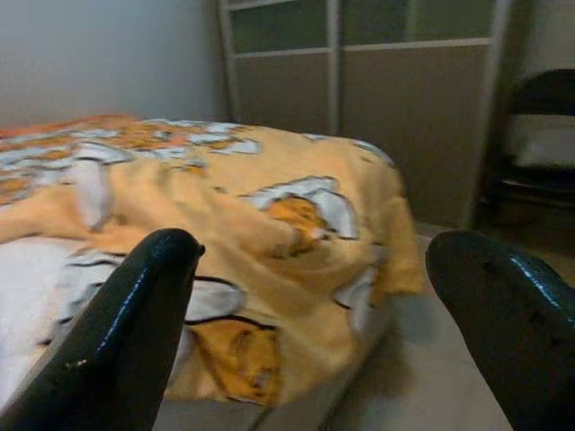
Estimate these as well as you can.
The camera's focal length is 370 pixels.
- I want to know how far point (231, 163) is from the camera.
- 771 mm
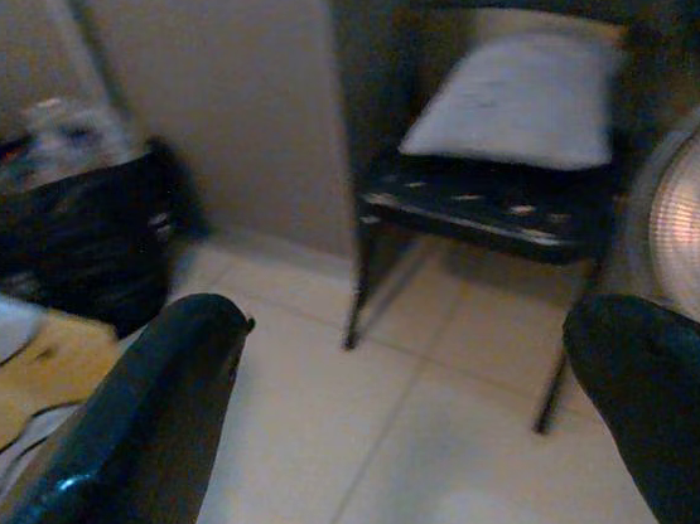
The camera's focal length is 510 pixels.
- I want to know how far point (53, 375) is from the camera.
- 623 mm
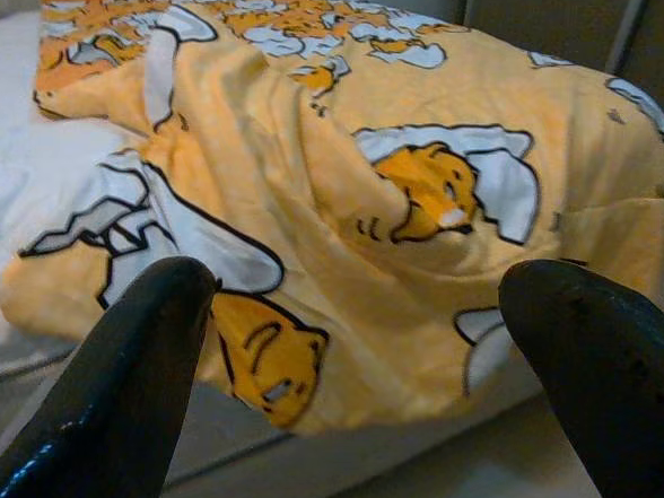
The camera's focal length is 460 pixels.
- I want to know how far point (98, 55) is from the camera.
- 741 mm
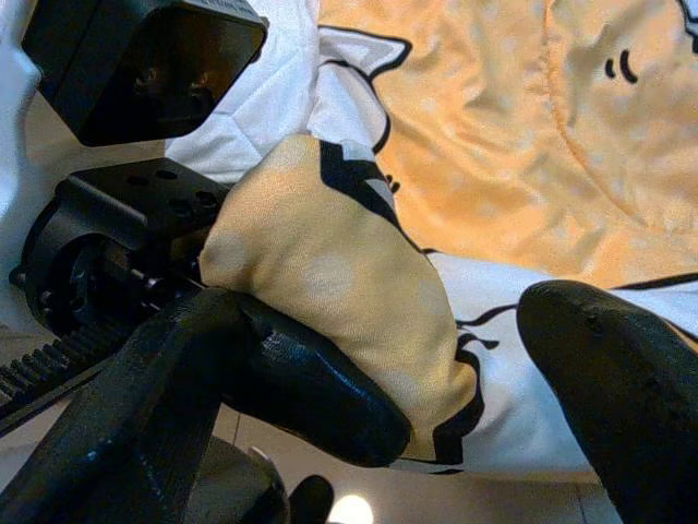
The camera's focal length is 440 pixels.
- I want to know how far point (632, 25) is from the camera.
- 271 mm
